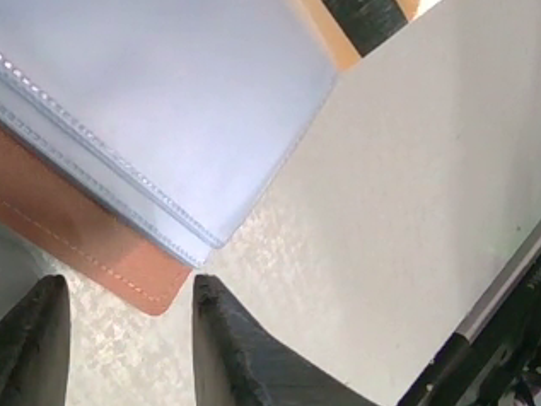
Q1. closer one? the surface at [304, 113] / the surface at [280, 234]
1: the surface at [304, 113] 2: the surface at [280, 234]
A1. 1: the surface at [304, 113]

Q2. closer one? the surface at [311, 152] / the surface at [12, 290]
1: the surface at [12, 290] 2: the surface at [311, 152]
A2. 1: the surface at [12, 290]

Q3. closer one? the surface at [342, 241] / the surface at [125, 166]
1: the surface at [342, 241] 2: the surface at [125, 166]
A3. 2: the surface at [125, 166]

